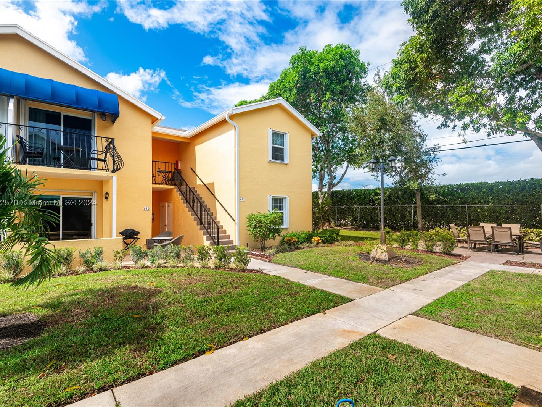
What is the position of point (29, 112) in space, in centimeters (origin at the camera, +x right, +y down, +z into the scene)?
(-860, -325, 978)

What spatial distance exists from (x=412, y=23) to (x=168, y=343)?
15248 mm

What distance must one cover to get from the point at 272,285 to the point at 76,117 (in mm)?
10293

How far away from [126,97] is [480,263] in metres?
14.7

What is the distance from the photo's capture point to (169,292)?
5368 millimetres

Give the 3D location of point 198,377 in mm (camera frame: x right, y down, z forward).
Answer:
(-772, 1867, 2880)

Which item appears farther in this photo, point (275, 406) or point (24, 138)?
point (24, 138)

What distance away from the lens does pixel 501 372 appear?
286 cm

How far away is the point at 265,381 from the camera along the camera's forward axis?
2788 millimetres

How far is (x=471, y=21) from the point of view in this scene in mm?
11282

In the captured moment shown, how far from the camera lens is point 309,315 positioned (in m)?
4.59

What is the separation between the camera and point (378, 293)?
5.71 metres

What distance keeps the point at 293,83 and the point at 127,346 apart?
21.0 metres

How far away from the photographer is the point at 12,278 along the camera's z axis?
684 cm

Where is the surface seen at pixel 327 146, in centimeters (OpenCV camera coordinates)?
(452, -452, 2092)

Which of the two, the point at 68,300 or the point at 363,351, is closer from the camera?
the point at 363,351

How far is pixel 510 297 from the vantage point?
5328 millimetres

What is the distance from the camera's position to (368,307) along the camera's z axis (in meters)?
4.89

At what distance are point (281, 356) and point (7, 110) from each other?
38.7ft

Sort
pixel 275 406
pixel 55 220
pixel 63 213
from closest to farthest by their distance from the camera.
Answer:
pixel 275 406, pixel 55 220, pixel 63 213

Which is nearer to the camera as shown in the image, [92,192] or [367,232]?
[92,192]

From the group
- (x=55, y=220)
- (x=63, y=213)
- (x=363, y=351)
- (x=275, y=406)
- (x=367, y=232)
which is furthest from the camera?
(x=367, y=232)

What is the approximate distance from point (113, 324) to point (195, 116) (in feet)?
48.1
